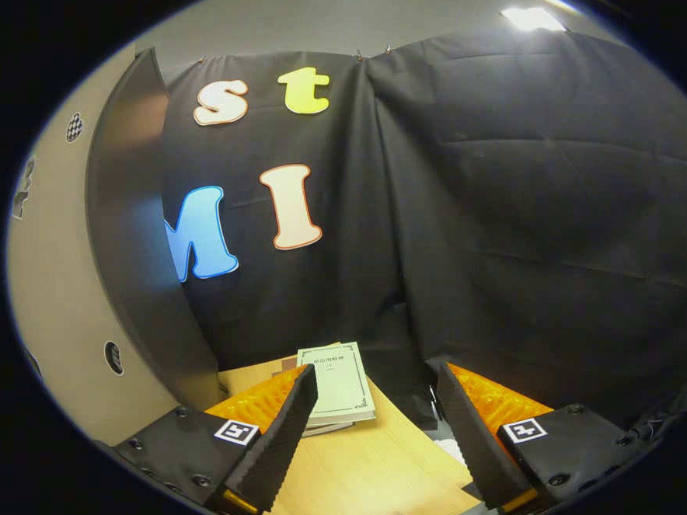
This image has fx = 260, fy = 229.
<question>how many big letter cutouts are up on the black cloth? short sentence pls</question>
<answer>There are four letter cutouts on the cloth.</answer>
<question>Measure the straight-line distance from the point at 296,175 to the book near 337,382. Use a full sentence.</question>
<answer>A string stretched from the point at 296,175 to the book near 337,382 would measure 69.3 centimetres.</answer>
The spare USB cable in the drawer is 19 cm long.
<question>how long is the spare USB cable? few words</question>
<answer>19 cm long</answer>
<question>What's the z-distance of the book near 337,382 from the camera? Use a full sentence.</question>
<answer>Looking through the camera, the book near 337,382 is about 46.4 centimetres away.</answer>
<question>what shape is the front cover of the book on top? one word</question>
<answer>Rectangular</answer>
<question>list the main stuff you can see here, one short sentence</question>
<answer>I can see a pale book on a wooden surface, colorful letters on a black cloth, and orange and black gripper fingers.</answer>
